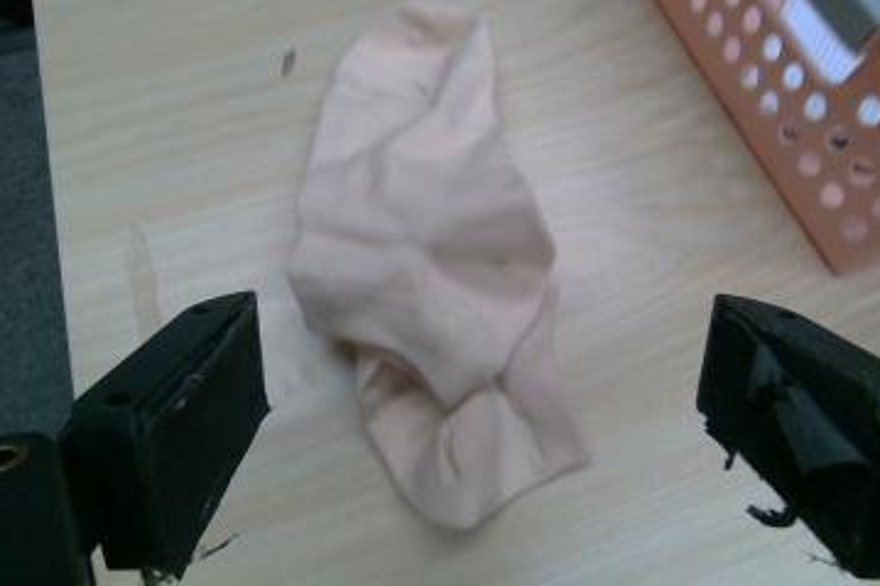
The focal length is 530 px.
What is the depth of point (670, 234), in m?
0.221
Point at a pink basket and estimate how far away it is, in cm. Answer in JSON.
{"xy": [851, 138], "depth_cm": 18.6}
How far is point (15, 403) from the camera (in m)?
0.790
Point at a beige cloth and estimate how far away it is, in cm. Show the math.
Pixel: (420, 263)
Opposite edges: (303, 306), (547, 231)
Apparent span = sqrt((547 - 303)^2 + (306 - 231)^2) = 255 px
Real span: about 8.5 cm
Distance from the camera = focal length * real span / apparent span = 530 * 8.5 / 255 = 17.7 cm
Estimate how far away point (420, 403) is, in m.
0.196
